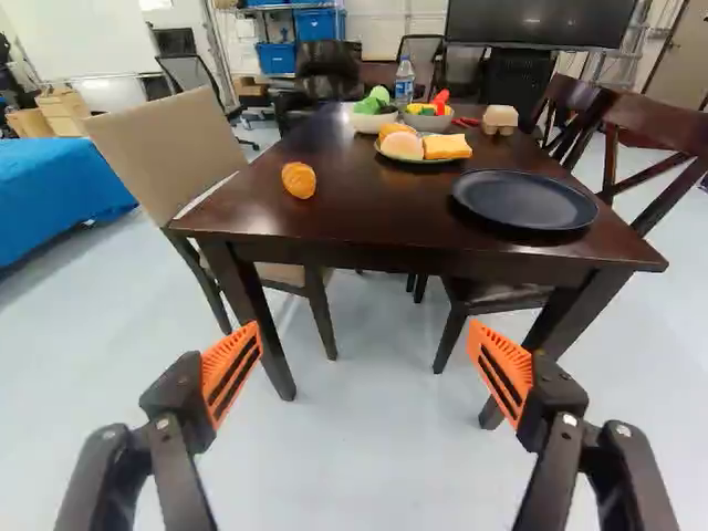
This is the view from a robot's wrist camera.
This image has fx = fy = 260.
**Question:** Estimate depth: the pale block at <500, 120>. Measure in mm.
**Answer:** around 833 mm

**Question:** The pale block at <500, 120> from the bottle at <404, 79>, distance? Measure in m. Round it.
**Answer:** around 0.35 m

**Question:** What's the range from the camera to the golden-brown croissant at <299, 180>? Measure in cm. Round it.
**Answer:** around 51 cm

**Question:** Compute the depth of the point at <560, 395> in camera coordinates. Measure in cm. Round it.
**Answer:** around 11 cm

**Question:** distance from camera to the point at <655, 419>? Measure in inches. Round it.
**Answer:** around 34 in

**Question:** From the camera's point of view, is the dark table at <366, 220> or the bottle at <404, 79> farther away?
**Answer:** the bottle

